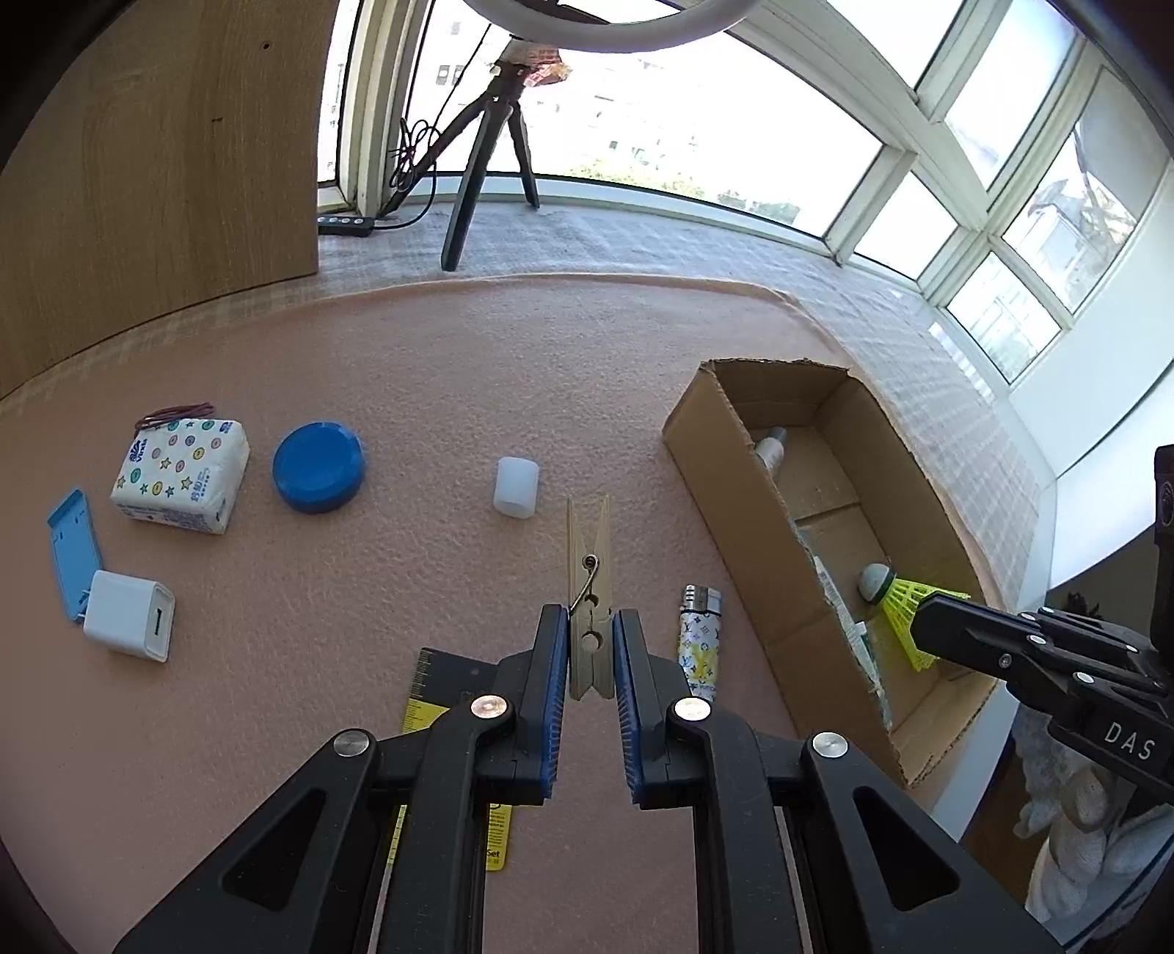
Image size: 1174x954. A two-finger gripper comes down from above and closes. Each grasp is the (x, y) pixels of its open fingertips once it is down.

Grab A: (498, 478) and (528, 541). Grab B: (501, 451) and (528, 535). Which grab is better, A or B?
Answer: B

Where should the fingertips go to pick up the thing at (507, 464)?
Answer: [[475, 484], [554, 497]]

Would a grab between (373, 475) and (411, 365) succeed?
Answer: No

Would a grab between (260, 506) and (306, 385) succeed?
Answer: No

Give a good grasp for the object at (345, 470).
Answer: [[259, 495], [380, 449]]

